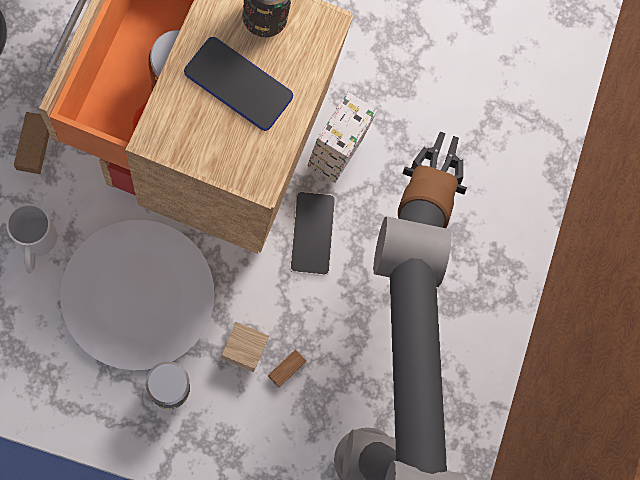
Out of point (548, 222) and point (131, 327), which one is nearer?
point (131, 327)

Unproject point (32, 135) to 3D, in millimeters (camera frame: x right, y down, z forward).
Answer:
(-474, -172, 1787)

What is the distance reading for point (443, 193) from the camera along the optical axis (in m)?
1.46

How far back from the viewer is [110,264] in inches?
70.25

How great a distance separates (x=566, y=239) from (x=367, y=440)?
489 millimetres

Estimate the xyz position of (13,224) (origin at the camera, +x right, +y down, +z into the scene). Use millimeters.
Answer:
(-489, -25, 1733)

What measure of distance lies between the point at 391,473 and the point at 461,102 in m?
0.85

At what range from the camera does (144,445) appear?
173.5cm

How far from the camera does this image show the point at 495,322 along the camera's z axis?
1.84m

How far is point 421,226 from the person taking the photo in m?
1.40

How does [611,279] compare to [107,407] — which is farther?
[107,407]

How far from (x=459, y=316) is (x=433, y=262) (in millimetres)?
476

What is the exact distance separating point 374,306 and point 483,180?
29.7 centimetres

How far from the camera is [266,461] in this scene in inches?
68.93

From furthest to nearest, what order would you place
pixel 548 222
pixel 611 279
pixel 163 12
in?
pixel 548 222 → pixel 163 12 → pixel 611 279

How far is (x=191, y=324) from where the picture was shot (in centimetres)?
177.0

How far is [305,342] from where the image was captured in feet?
5.90
